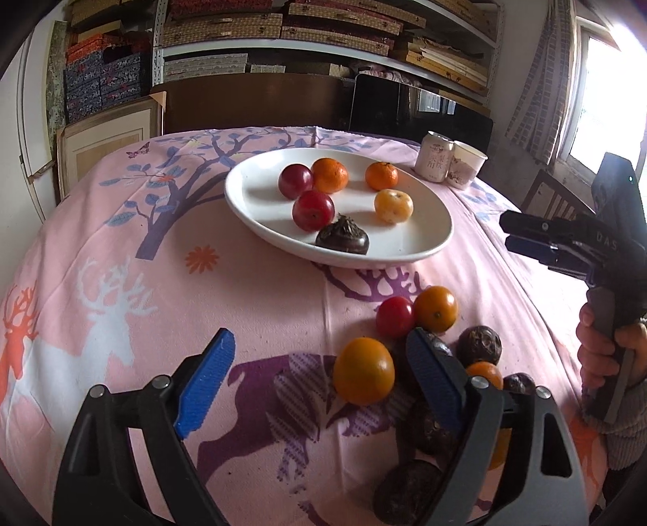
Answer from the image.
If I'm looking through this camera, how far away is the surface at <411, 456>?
Around 4.3 inches.

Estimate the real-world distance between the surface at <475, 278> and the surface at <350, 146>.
14.9 inches or so.

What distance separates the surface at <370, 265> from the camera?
Roughly 7.0 inches from the viewpoint.

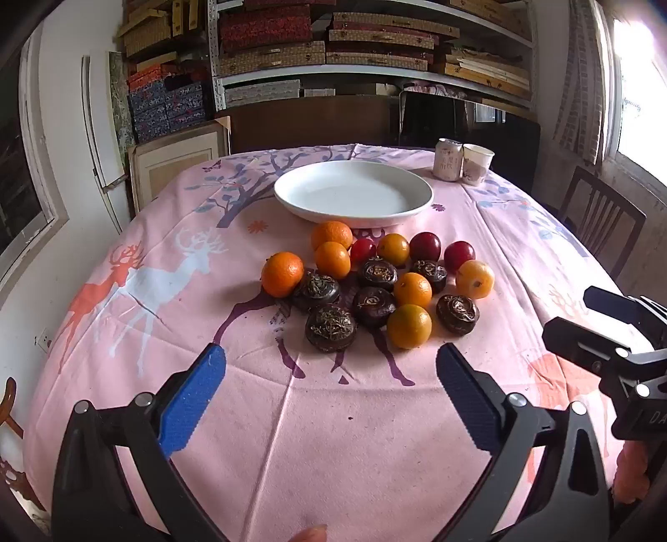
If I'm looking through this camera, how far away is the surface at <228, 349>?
Around 8.2 inches.

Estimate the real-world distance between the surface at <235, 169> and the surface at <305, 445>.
24.1 inches or so.

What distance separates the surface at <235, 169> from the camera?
Roughly 22.6 inches from the viewpoint.

